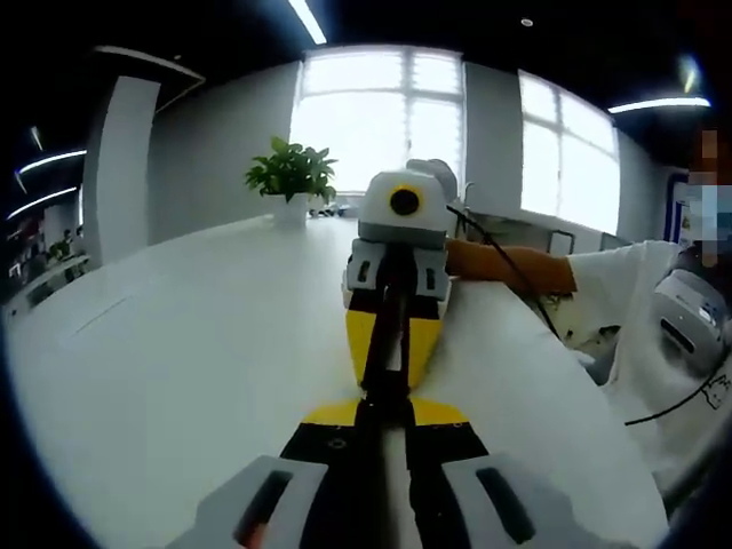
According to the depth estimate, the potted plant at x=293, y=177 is seventy-nine centimetres from the camera.
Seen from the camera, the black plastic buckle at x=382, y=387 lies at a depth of thirteen centimetres.
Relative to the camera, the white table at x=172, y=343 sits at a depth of fifteen centimetres.
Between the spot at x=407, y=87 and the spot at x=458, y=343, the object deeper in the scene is the spot at x=407, y=87.
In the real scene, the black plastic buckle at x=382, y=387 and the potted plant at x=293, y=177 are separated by eighty-six centimetres, point to point.
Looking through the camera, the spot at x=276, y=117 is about one hundred eighty-five centimetres away.
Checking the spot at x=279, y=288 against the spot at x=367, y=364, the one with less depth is the spot at x=367, y=364.
